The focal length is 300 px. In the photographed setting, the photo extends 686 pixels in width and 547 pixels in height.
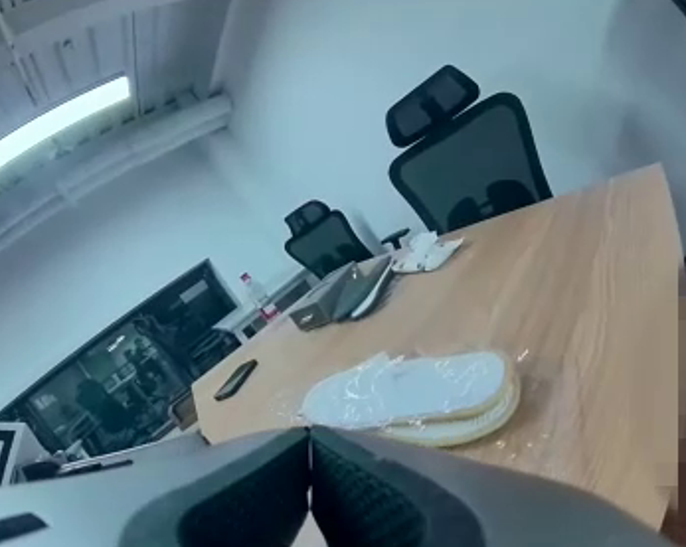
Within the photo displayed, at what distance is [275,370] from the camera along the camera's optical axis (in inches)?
26.31

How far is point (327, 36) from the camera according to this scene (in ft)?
4.939

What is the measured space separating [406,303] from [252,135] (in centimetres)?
265.8

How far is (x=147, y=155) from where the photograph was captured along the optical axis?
2.311 meters

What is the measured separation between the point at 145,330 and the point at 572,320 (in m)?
3.254

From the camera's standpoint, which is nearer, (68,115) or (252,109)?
(68,115)

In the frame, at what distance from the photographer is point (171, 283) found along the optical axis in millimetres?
2750

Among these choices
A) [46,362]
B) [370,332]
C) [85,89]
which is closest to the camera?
[370,332]

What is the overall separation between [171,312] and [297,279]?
1.515 m

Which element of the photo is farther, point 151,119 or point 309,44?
point 151,119

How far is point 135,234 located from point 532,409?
3339 millimetres

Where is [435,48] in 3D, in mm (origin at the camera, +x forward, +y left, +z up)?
(1211, -458, 1052)

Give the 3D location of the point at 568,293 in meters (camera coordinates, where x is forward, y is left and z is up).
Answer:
(0.320, -0.271, -0.021)

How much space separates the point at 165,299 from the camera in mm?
2749

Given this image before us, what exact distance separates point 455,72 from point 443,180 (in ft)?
1.259

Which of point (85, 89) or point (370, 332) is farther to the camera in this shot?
point (85, 89)

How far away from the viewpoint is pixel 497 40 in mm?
1025

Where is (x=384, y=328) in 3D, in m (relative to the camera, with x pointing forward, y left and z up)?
(0.545, -0.077, -0.101)

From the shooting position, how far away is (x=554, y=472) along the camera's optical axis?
0.163 m

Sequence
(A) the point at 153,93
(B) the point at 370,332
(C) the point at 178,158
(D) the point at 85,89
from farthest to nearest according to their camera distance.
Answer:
(C) the point at 178,158 > (A) the point at 153,93 > (D) the point at 85,89 > (B) the point at 370,332

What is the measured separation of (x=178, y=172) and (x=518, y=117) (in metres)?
3.175

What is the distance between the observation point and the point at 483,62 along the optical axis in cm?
112.4

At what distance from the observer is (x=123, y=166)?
2.184m
